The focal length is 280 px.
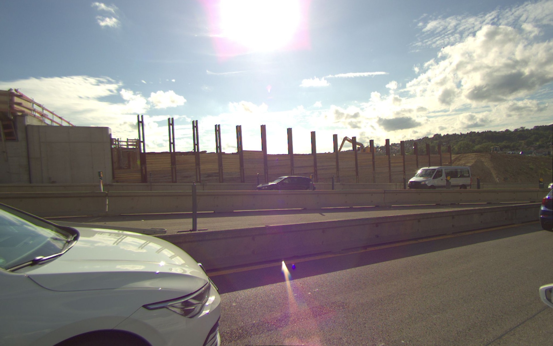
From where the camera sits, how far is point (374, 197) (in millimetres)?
14058

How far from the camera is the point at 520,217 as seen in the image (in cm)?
988

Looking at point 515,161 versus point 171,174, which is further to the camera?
point 515,161

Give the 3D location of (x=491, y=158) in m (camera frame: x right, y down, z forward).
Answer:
(34.43, -2.64, 45.96)

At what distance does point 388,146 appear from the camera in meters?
37.0

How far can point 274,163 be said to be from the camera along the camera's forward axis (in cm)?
2769

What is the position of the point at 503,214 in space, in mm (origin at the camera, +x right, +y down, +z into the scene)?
(7408, 1259, 9357)

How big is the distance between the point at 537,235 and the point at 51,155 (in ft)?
82.3

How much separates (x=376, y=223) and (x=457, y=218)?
3.38 metres

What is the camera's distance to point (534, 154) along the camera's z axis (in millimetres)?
63017

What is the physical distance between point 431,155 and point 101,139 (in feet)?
138

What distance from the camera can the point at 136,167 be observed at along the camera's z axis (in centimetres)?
2157

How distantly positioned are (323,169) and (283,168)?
5.37m

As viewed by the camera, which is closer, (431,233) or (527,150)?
(431,233)

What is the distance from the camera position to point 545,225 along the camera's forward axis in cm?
857

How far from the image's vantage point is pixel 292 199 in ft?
40.6

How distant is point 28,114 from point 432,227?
2414 cm

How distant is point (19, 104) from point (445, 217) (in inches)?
959

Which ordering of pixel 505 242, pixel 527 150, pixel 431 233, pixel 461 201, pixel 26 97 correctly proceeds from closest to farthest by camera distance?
1. pixel 505 242
2. pixel 431 233
3. pixel 461 201
4. pixel 26 97
5. pixel 527 150

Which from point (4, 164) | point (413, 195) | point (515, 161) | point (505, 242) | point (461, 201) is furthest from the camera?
point (515, 161)

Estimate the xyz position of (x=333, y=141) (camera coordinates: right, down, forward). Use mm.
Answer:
(6233, -3680, 31950)

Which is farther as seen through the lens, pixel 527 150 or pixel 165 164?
pixel 527 150

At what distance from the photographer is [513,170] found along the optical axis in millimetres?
43934
